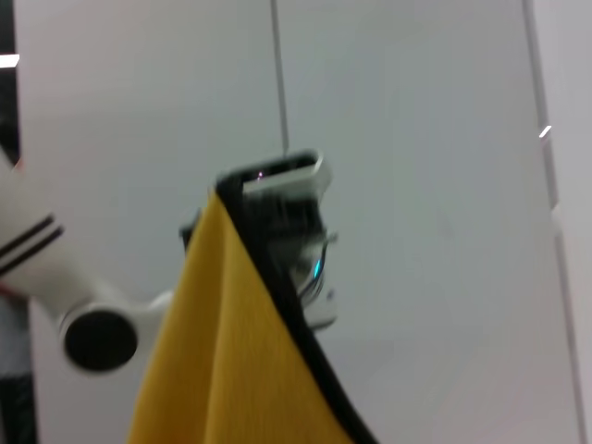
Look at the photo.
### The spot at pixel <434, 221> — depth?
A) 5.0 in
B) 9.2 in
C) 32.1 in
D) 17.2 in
C) 32.1 in

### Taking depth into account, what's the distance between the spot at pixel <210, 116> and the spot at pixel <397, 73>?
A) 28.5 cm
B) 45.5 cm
A) 28.5 cm

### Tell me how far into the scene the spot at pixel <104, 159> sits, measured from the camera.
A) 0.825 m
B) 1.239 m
A) 0.825 m

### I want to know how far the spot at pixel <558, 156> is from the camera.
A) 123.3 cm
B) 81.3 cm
B) 81.3 cm

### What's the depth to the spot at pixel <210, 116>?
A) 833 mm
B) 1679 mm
A) 833 mm

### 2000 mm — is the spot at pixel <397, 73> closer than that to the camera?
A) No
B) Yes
B) Yes

